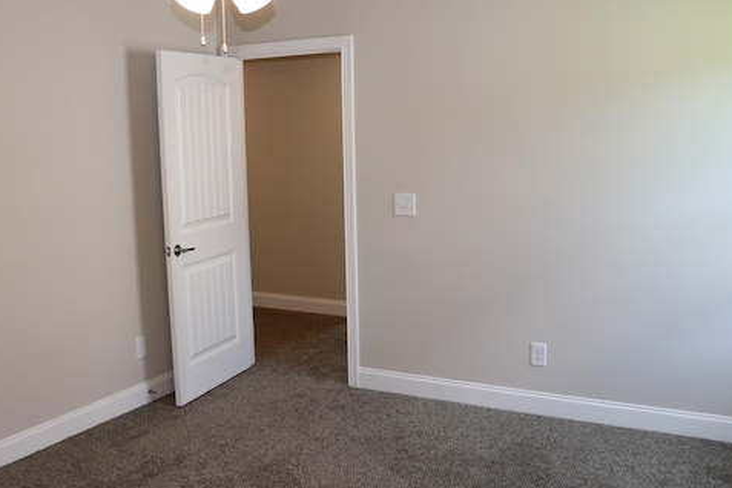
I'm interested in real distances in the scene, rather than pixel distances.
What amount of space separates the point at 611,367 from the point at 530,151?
3.98ft

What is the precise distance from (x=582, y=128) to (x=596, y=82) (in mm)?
231

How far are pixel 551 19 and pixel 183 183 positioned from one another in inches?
84.5

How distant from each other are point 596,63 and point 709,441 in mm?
1951

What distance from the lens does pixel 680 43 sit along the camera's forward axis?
320 cm

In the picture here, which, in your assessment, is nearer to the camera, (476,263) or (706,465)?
(706,465)

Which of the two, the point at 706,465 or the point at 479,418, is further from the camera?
the point at 479,418

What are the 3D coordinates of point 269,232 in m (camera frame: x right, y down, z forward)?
(-0.88, -0.10, 5.98)

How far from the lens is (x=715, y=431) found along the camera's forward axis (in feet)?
11.0

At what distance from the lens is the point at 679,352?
3.39 meters

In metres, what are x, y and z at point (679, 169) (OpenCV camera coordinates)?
(1.50, -0.36, 3.26)

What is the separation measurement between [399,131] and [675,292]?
5.48 feet

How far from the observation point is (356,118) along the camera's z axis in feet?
12.7

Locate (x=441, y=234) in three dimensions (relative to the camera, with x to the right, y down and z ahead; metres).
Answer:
(0.42, -0.06, 3.78)

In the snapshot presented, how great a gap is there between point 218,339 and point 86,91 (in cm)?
165

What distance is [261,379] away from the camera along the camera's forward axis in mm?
4190

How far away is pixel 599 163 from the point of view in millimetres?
3389

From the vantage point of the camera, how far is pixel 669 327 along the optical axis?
338 centimetres

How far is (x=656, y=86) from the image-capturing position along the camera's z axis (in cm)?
326

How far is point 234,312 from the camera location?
13.8ft
